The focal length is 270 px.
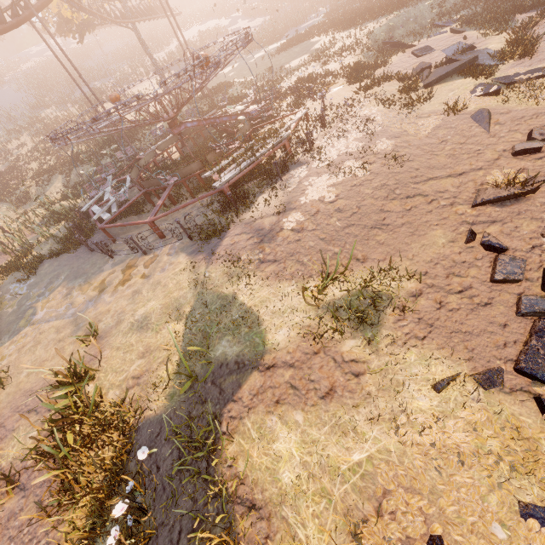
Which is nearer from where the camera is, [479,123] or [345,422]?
[345,422]

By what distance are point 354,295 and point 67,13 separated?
3401 cm

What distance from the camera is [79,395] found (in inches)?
234

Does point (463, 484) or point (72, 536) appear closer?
point (463, 484)

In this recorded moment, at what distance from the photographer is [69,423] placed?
5992mm

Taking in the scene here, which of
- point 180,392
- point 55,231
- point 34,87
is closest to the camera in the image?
point 180,392

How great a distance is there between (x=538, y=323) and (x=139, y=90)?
143 feet

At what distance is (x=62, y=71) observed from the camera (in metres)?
44.9

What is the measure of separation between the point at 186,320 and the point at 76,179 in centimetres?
2371

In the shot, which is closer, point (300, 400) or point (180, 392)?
point (300, 400)

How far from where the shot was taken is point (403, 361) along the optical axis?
15.4 ft

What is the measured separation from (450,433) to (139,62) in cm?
5354

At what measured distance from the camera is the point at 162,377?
237 inches

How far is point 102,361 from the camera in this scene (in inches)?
279

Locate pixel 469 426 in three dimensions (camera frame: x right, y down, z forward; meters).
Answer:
(2.63, 2.05, 3.63)

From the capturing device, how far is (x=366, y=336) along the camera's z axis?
5.22 metres

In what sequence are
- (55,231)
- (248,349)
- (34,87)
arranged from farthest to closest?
(34,87) > (55,231) > (248,349)

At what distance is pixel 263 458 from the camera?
426 centimetres

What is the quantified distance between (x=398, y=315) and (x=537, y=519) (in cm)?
301

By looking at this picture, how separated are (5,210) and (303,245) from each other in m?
29.1

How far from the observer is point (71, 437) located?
18.0 feet

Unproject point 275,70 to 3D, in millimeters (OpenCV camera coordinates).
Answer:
(249, -16920, 22797)

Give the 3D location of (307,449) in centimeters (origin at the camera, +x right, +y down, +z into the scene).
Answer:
(54, 268, 413)
